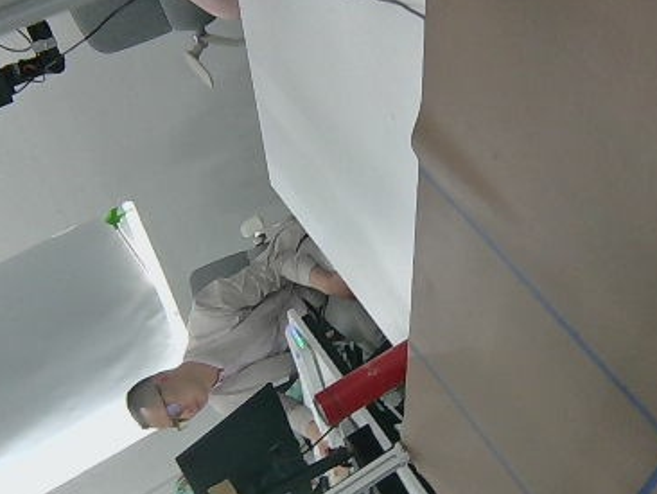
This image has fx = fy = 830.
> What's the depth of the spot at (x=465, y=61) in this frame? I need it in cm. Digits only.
73.4
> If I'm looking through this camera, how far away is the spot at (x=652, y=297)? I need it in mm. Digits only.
653
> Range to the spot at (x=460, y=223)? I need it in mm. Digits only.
904
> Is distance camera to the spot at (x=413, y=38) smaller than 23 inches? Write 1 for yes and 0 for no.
0
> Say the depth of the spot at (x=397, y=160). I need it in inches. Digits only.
48.7
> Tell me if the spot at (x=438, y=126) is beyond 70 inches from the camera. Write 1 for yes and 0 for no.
0
